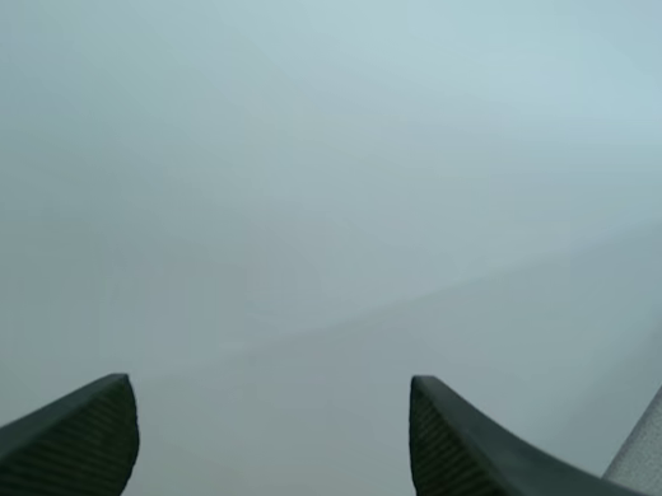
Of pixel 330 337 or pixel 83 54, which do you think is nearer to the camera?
pixel 83 54

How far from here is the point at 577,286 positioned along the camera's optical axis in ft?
1.263

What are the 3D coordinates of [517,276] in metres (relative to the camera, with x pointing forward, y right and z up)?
(0.375, 0.142, -0.022)

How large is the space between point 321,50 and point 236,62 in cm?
5.3

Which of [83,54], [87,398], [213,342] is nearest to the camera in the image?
[87,398]

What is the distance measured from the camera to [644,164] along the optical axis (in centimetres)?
36.1

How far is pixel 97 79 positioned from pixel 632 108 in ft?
1.168

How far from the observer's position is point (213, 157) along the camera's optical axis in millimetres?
320

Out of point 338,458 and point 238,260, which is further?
point 338,458

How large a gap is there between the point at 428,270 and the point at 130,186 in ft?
0.700

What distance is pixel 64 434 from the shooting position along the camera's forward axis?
85 mm

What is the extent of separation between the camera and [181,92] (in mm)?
307

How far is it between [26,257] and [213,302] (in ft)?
0.411

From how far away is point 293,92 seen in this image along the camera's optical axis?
0.314m

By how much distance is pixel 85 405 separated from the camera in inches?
3.62

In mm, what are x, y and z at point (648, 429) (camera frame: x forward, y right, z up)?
(445, 292, -167)

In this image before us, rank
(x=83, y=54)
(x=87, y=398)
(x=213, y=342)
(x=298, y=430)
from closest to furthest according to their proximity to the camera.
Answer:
1. (x=87, y=398)
2. (x=83, y=54)
3. (x=213, y=342)
4. (x=298, y=430)

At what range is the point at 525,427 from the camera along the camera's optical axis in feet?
1.390

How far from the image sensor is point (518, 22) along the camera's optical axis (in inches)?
12.53

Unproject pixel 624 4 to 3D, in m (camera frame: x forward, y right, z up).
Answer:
(0.323, 0.191, 0.159)

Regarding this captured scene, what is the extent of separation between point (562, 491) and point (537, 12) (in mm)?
331

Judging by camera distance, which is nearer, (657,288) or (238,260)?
(238,260)

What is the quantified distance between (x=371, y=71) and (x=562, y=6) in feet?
0.428
